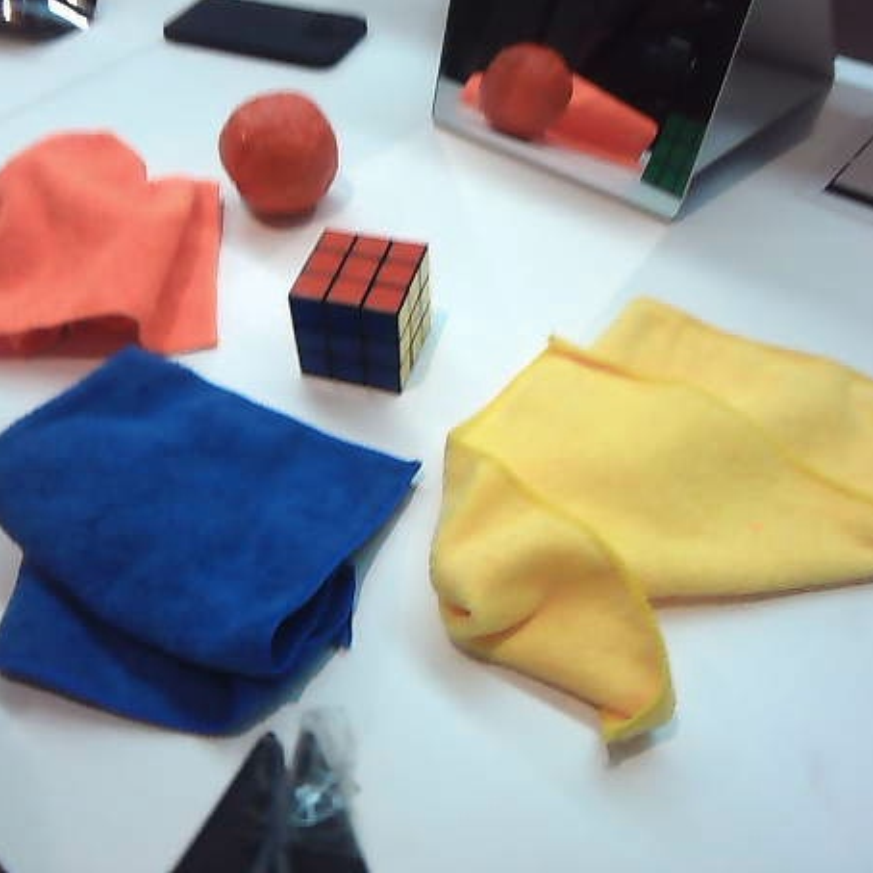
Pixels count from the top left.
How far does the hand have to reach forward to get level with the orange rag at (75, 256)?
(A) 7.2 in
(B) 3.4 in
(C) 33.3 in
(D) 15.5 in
D
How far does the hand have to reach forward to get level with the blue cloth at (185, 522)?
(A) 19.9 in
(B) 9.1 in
B
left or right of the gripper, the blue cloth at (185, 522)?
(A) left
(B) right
A
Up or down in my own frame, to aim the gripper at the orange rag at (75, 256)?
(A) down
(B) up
A
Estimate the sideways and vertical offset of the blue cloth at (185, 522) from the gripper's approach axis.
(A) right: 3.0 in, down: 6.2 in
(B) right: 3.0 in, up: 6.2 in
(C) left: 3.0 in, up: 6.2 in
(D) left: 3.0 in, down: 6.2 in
D
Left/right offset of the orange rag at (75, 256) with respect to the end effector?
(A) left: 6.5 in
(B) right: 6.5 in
A
